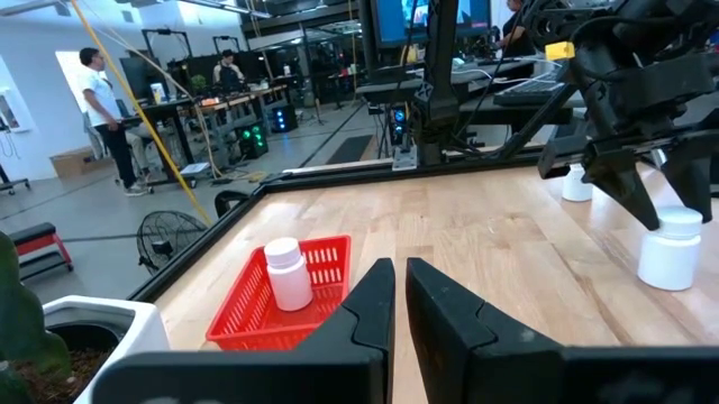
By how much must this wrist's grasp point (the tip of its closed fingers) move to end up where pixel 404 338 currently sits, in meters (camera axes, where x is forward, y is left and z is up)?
(0.217, -0.028, -0.100)

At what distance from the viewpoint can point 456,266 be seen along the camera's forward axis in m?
0.419

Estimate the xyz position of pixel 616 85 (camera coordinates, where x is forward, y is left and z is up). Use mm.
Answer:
(336, -237, 113)

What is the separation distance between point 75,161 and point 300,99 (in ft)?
10.056

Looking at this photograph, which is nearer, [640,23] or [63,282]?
[640,23]

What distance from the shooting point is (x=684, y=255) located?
31.3 cm

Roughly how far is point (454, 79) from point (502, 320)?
1.124 metres

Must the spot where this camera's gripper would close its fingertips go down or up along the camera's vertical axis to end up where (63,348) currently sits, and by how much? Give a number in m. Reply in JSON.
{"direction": "down", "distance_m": 0.065}

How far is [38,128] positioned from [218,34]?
2.502 m

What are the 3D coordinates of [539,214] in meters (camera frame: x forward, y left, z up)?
(0.504, -0.247, -0.012)

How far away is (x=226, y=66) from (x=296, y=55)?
0.893 m

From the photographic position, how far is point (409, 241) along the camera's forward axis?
49.2 centimetres

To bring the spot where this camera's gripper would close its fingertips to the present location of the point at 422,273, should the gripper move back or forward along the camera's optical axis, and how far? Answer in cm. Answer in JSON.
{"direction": "back", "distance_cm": 1.8}

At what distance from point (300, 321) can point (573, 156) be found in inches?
12.38

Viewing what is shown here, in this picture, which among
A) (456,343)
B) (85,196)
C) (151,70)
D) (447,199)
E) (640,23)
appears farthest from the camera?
(85,196)

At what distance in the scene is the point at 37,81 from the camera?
14.396ft

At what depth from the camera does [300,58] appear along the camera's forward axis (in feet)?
14.993

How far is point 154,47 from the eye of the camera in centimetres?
418.7

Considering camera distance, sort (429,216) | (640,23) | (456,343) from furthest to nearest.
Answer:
1. (429,216)
2. (640,23)
3. (456,343)

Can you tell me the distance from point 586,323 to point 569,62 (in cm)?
27.6

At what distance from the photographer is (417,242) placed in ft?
1.591

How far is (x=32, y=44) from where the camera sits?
4.315 m

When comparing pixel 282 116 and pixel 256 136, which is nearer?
pixel 256 136

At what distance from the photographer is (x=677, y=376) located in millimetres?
34

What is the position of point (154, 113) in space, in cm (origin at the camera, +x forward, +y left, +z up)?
(382.2, 220.4, 97.9)

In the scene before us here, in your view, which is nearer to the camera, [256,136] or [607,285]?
[607,285]

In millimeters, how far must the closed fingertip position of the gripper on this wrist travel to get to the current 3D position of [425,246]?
374
